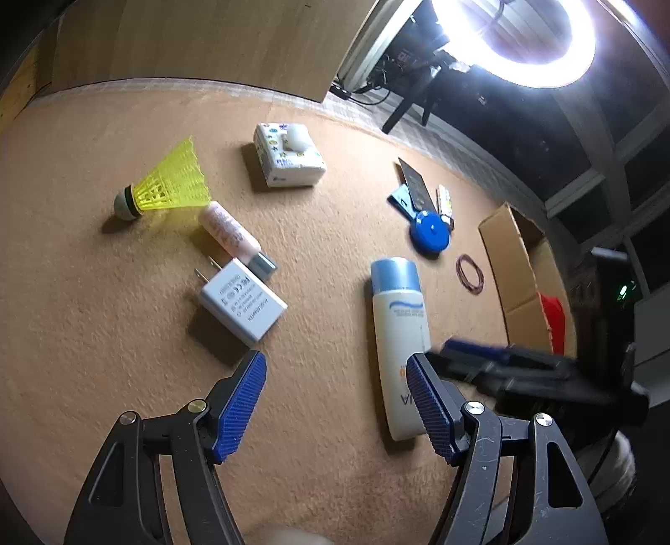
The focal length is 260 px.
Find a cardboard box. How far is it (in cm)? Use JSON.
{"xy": [515, 268], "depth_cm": 28.6}
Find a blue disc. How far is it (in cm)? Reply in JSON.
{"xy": [431, 231], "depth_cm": 26.8}
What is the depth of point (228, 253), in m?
0.179
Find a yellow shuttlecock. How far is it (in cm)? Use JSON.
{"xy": [168, 180], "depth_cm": 13.9}
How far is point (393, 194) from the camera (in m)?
0.280
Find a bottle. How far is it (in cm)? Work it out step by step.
Location: (400, 336)
Endpoints: (376, 351), (430, 345)
Size in pixels = √((430 − 376)² + (351 − 345)²) = 54 px
Real size ≈ 4.1 cm
Depth = focal length × real size / size in pixels = 260 × 4.1 / 54 = 19.7 cm
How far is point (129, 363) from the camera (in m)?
0.119
